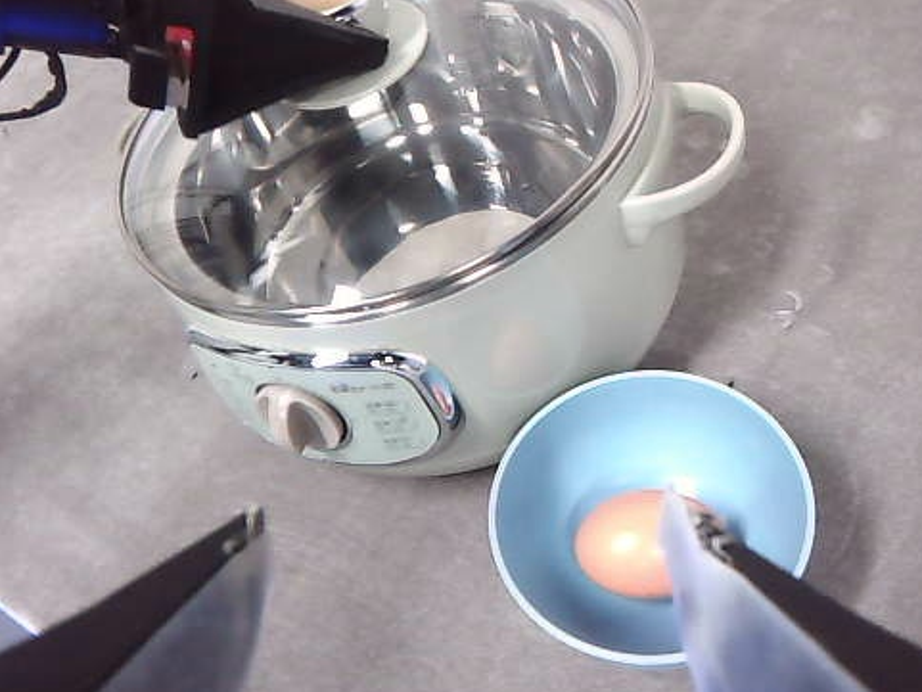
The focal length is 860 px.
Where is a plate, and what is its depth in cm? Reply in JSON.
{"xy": [746, 443], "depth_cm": 34.8}
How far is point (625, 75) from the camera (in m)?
0.35
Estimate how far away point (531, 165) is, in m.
0.47
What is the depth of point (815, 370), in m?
0.40
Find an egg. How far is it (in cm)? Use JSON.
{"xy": [622, 543], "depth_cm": 33.8}
